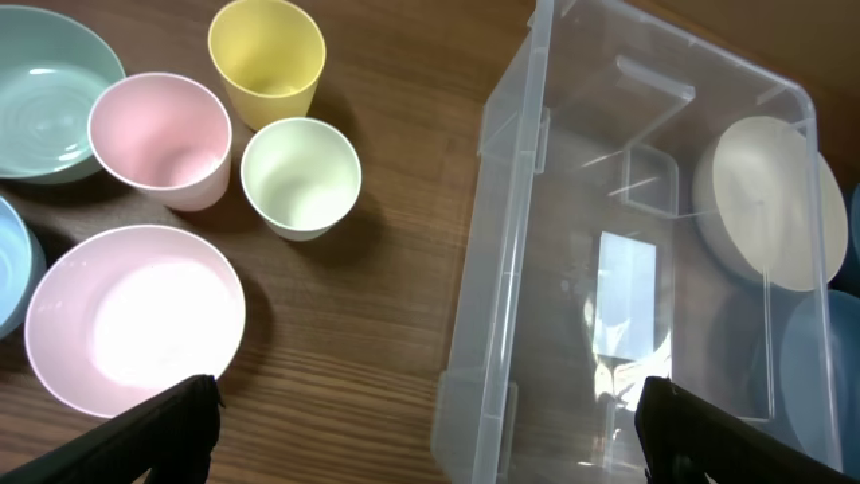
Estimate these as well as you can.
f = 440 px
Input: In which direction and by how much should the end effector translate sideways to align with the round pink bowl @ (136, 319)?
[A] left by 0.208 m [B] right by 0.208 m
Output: [A]
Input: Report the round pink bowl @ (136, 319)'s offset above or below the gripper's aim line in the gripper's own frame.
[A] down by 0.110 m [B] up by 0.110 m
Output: [A]
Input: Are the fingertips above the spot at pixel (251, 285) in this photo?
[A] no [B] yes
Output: [A]
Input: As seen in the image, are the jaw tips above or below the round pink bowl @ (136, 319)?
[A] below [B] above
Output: [A]
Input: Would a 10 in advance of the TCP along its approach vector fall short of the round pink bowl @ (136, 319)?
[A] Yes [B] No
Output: [B]
